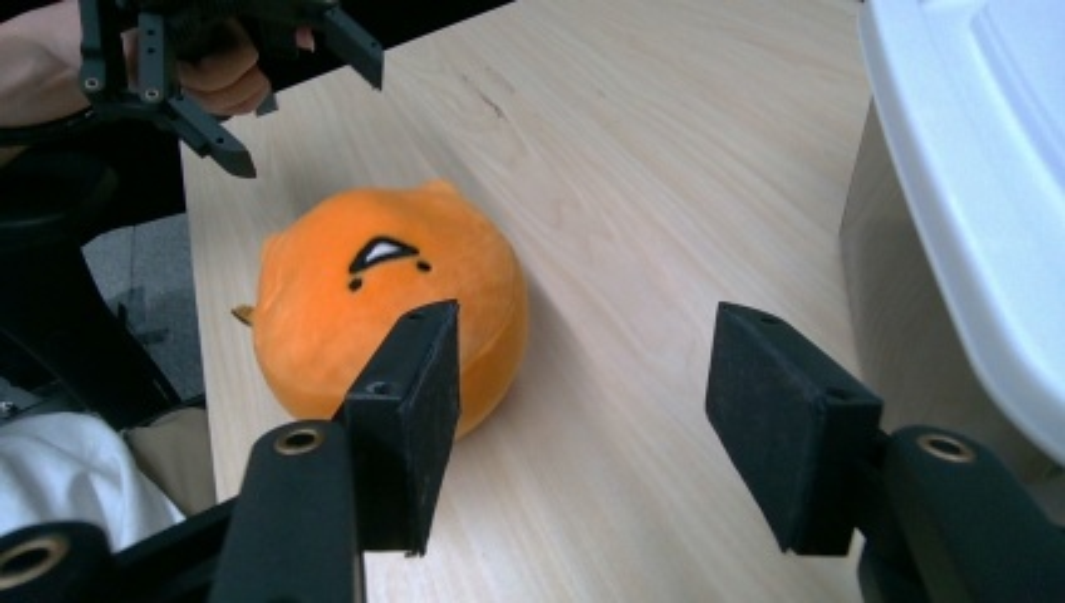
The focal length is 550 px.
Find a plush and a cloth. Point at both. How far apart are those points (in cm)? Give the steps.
Plush: pixel (385, 252), depth ≈ 21.4 cm
Cloth: pixel (71, 478), depth ≈ 34.1 cm
Offset in the image plane ≈ 26.7 cm
Depth offset = 34.1 - 21.4 = 12.7 cm
Distance = sqrt(offset in the image plane^2 + depth offset^2) = sqrt(26.7^2 + 12.7^2) = 29.6 cm
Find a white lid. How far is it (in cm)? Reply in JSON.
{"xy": [963, 56], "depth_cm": 18.8}
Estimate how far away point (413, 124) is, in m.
0.470
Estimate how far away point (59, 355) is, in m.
0.491
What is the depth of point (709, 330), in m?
0.292
